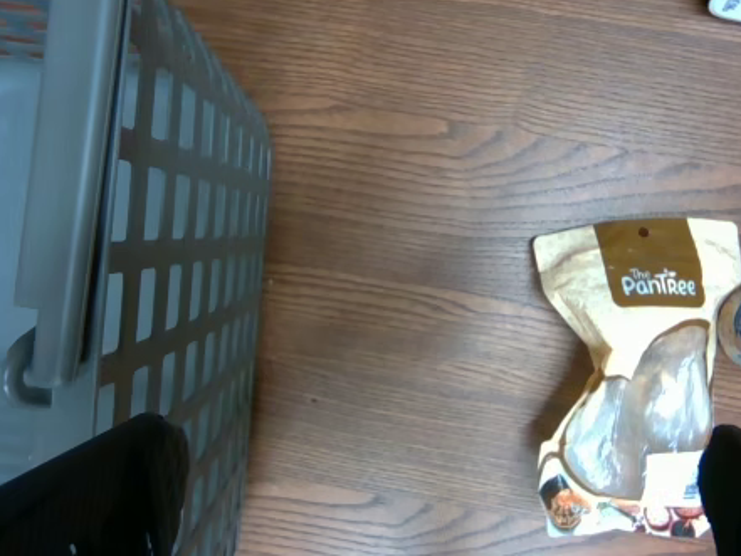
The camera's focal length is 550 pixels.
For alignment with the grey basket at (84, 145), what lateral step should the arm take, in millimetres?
Looks like 84 mm to the left.
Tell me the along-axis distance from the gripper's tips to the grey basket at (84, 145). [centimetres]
About 5.7 cm along the axis.
